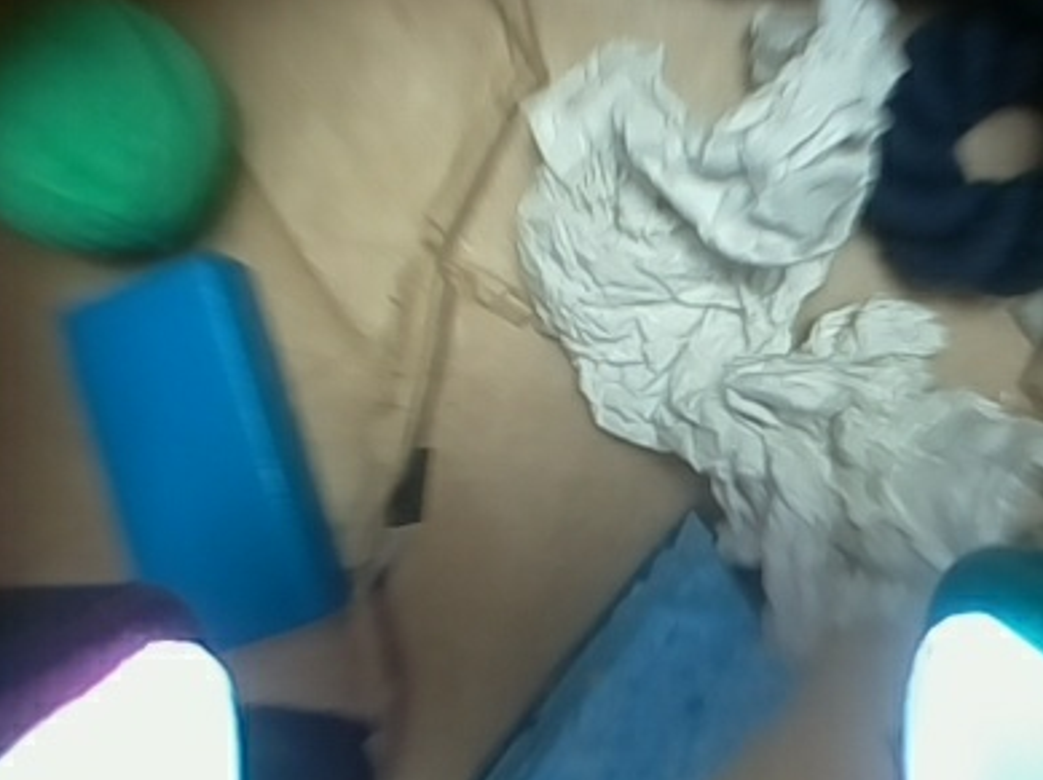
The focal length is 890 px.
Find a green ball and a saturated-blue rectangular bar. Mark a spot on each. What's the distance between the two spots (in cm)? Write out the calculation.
Green ball: pixel (87, 121), depth ≈ 12.5 cm
Saturated-blue rectangular bar: pixel (199, 440), depth ≈ 14.0 cm
Offset in the image plane ≈ 4.9 cm
Depth offset = 14.0 − 12.5 = 1.5 cm
Straight-line distance = √(offset in the image plane² + depth offset²) = √(4.9² + 1.5²) = 5.1 cm
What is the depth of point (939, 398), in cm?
13.5
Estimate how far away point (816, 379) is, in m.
0.13
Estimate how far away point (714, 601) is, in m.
0.14
